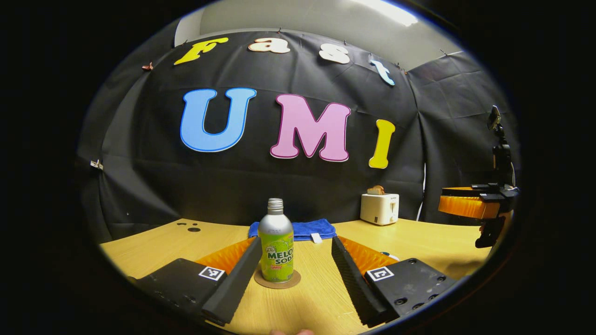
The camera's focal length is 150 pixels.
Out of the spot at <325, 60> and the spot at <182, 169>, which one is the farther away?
the spot at <325, 60>

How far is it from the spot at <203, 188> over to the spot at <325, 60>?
approximately 82.5 centimetres

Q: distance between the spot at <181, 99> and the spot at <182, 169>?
approximately 31.8 centimetres

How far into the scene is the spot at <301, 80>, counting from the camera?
approximately 49.7 centimetres

